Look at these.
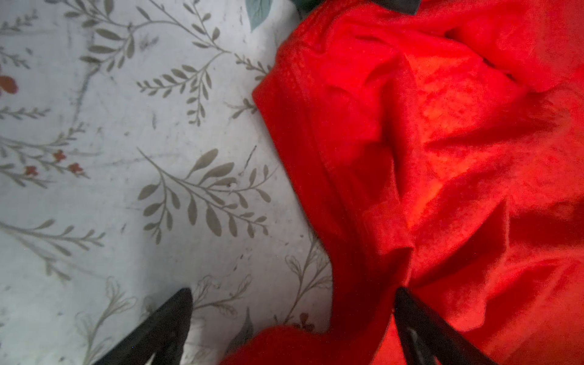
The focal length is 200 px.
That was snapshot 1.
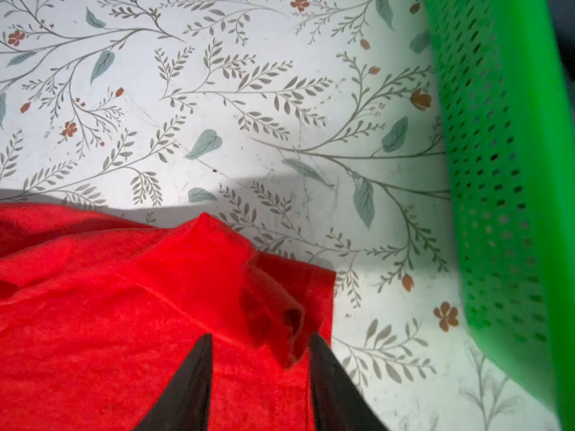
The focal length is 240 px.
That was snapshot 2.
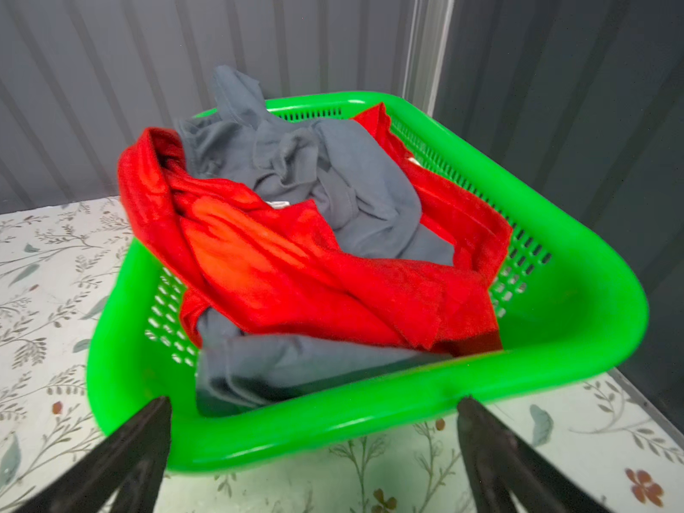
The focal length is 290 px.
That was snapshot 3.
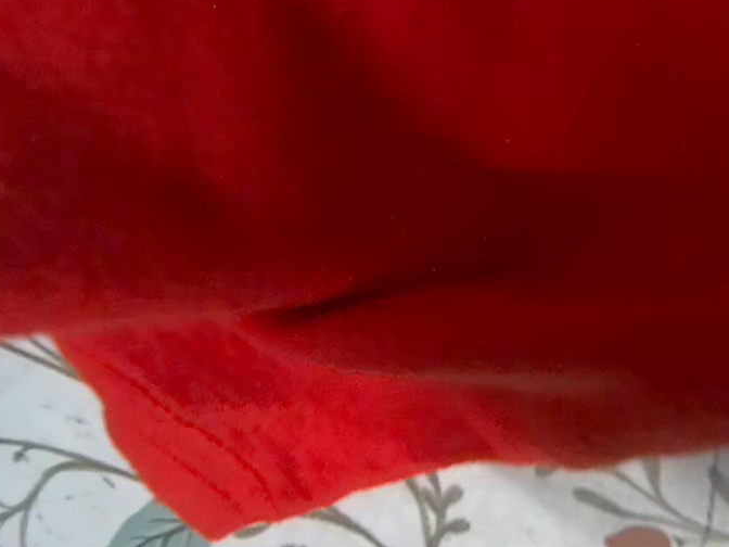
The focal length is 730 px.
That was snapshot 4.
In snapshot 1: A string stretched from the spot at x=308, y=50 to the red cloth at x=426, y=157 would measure 9.1 cm.
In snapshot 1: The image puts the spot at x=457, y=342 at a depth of 6.3 cm.
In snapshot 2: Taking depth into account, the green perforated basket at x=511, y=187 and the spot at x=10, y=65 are 37.5 cm apart.
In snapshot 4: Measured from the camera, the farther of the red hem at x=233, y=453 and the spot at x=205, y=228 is the red hem at x=233, y=453.
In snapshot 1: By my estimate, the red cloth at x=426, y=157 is 12.6 cm from the camera.
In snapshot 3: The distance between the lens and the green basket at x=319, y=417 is 10.9 cm.
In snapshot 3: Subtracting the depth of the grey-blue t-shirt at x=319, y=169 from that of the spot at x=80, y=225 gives 7.5 cm.
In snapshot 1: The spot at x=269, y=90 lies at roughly 10.0 cm from the camera.
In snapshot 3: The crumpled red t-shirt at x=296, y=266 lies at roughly 16.0 cm from the camera.
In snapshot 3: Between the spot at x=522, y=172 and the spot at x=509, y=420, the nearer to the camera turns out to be the spot at x=509, y=420.
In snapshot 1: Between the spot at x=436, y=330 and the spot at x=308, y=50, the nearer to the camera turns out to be the spot at x=436, y=330.
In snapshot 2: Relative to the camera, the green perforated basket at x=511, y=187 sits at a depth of 12.3 cm.
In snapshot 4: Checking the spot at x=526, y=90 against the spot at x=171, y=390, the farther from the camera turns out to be the spot at x=171, y=390.
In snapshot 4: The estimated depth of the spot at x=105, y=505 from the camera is 17.0 cm.
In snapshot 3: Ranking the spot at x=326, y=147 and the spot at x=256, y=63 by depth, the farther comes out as the spot at x=256, y=63.
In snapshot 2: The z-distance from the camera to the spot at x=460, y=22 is 15.6 cm.
